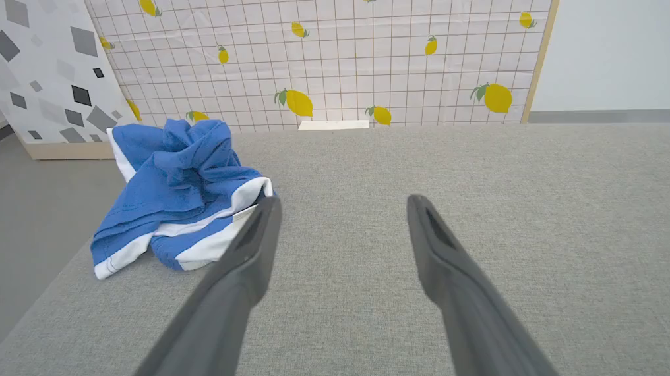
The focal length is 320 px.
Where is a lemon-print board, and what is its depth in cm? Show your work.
Location: (266, 44)
Edge pixels: (101, 45), (544, 45)
Span in the image = 544 - 101 = 443 px
Real span: about 125.1 cm
Distance from the camera = focal length * real span / span in the image = 320 * 125.1 / 443 = 90.4 cm
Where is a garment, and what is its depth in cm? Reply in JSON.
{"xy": [181, 210], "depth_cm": 30.8}
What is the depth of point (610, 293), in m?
0.23
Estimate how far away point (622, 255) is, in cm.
25.6
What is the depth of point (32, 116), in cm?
112.7
